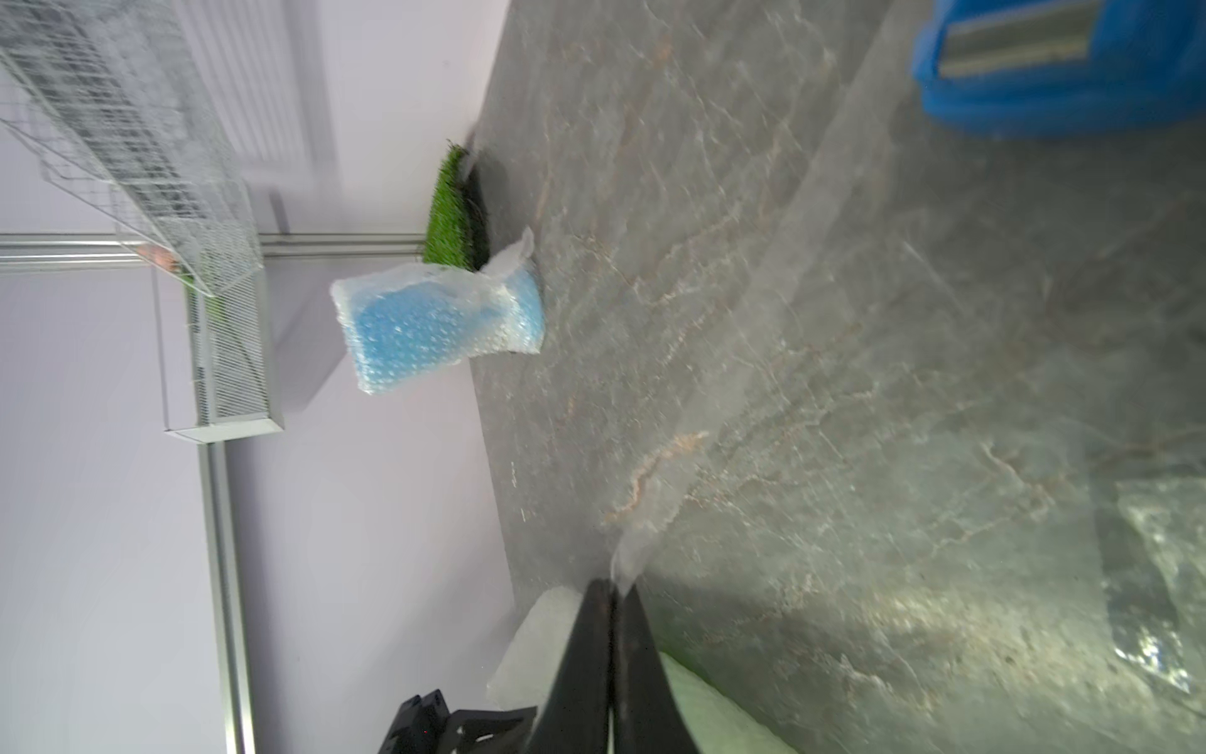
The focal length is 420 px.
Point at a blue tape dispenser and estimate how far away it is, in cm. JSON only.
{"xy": [1019, 66], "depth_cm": 8.8}
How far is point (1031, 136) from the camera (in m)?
0.116
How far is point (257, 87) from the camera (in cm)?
46.8
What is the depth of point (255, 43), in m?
0.423
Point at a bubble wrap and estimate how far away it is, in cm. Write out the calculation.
Pixel: (421, 315)
Endpoints: (346, 341), (538, 288)
Size in the image = √((538 − 346)² + (341 − 288)²) = 199 px
Physical size ≈ 17.1 cm
Distance from the camera = focal length × physical size / size in the image = 420 × 17.1 / 199 = 36.1 cm
